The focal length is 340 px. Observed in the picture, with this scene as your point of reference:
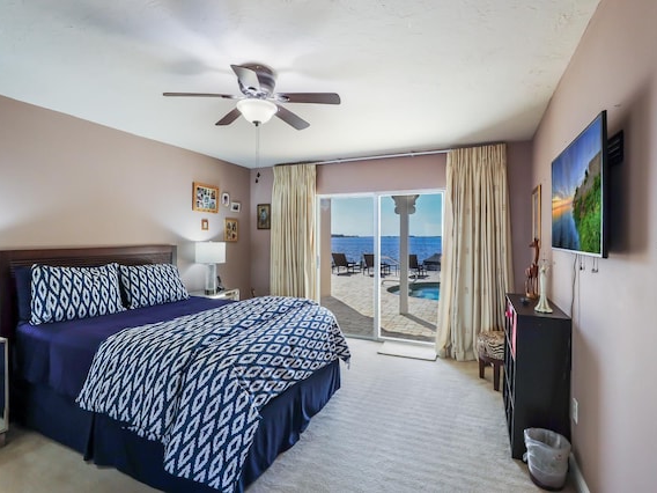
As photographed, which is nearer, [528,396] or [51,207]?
[528,396]

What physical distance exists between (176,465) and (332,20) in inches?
95.5

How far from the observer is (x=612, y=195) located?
1542 millimetres

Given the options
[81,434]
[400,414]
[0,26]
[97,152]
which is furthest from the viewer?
[97,152]

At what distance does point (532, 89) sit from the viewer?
2.62 m

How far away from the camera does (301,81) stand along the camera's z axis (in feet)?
8.24

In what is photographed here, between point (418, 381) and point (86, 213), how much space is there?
12.3 ft

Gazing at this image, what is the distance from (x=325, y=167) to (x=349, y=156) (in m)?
0.46

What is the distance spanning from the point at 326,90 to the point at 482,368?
3150 mm

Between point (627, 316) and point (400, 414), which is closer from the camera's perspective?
point (627, 316)

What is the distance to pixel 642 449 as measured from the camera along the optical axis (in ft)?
4.08

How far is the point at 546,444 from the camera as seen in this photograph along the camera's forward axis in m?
2.05

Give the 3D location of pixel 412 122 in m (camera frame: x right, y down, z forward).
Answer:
(0.83, -1.24, 3.38)

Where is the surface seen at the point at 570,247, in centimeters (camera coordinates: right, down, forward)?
(136, 0, 190)

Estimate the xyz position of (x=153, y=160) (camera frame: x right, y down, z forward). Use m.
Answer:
(-2.07, -1.02, 4.02)

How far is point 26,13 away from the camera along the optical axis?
178 centimetres

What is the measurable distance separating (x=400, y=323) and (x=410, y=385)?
1711mm

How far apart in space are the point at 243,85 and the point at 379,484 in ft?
8.59

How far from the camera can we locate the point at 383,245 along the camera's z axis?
16.1 feet

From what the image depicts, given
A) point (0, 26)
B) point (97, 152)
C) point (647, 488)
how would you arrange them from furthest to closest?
point (97, 152) > point (0, 26) > point (647, 488)

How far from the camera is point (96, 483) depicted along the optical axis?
2.02m

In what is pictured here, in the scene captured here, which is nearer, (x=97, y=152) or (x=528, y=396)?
(x=528, y=396)

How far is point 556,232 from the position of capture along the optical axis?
88.2 inches
